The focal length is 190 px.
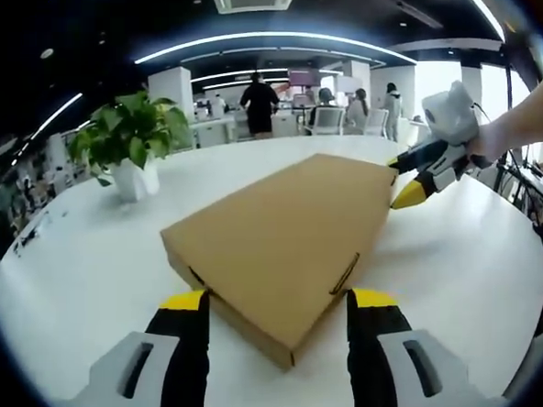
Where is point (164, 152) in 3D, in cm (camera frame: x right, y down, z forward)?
(-29.7, -14.1, 46.5)

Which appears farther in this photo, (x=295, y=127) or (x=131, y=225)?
(x=295, y=127)

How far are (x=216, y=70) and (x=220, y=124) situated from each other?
403.5cm

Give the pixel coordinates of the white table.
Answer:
[88, 272]

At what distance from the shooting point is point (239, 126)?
9.710ft

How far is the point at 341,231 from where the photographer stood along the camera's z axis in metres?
0.14

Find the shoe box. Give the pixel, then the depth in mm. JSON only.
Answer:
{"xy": [285, 231], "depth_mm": 146}

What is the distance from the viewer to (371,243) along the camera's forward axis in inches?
5.03

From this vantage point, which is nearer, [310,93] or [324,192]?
[324,192]

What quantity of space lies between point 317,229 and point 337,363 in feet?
0.41

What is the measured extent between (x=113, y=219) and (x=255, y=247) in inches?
18.51

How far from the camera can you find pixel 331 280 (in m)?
0.10

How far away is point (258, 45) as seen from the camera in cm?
376.2

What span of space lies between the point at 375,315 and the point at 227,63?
6622 mm

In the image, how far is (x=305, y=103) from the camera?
3009mm

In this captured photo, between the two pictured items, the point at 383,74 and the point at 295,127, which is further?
the point at 383,74

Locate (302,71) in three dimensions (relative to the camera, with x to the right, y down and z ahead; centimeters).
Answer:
(50.3, -227.5, 272.7)

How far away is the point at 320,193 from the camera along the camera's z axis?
197mm

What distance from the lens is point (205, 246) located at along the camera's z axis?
0.14 metres
